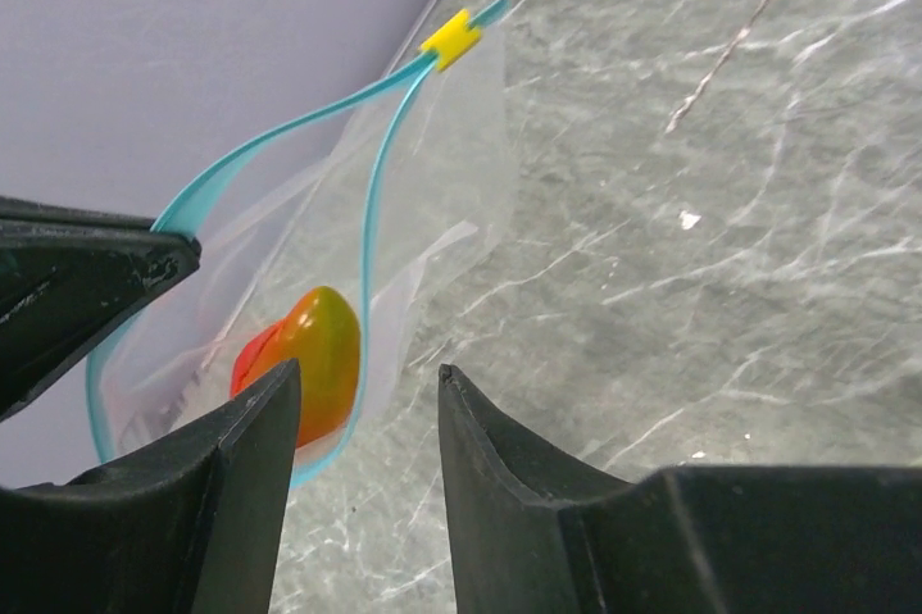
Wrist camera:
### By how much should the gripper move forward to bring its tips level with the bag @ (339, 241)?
29.8 centimetres.

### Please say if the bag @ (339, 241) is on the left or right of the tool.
Left.

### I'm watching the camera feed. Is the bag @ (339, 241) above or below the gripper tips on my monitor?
Above.

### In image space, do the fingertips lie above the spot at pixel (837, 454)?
Yes.

